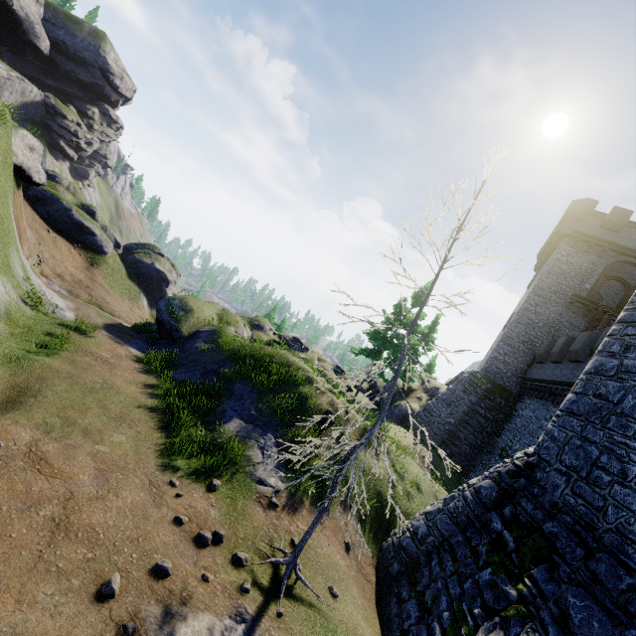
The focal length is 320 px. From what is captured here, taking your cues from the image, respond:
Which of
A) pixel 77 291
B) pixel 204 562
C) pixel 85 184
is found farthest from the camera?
pixel 85 184

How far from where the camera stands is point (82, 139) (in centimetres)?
5872

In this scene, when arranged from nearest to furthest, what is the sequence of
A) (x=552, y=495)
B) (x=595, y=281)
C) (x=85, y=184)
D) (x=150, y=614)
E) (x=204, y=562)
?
(x=150, y=614) → (x=204, y=562) → (x=552, y=495) → (x=595, y=281) → (x=85, y=184)

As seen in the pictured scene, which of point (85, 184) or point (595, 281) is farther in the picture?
point (85, 184)

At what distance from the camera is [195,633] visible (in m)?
4.80

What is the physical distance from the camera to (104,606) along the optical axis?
4.54 metres

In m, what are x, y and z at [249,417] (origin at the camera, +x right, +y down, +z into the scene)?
(-2.40, 3.52, 11.20)

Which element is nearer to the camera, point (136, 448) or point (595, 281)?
point (136, 448)

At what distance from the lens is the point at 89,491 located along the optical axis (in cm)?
628

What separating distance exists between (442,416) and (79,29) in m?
81.3

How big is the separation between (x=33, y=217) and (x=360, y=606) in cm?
3039

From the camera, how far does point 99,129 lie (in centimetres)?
6366

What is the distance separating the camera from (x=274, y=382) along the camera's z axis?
13477 mm

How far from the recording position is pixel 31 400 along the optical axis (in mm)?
8016

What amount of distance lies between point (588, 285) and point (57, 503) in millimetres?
34116

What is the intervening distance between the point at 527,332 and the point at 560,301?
143 inches

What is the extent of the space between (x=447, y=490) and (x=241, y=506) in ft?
57.3

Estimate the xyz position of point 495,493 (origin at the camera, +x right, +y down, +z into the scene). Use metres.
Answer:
(4.98, 4.93, 8.93)

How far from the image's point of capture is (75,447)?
23.6ft

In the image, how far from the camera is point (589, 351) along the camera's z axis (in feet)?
57.9

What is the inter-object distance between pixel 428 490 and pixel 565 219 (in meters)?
26.3

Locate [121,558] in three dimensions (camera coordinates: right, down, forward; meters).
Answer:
(-3.28, 4.03, 5.32)

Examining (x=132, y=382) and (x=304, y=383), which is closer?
(x=132, y=382)
